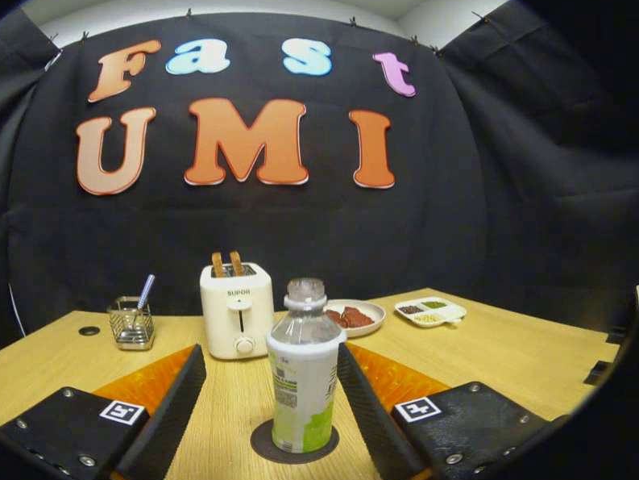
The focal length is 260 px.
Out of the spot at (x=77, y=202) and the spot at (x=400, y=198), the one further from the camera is the spot at (x=400, y=198).
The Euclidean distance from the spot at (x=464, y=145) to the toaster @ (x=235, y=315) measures 113.3 centimeters.
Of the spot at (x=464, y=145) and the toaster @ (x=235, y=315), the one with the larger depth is the spot at (x=464, y=145).
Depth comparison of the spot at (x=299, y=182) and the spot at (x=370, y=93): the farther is the spot at (x=370, y=93).
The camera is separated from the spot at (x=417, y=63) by 93.0 centimeters.
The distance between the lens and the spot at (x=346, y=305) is 60.5 centimeters.
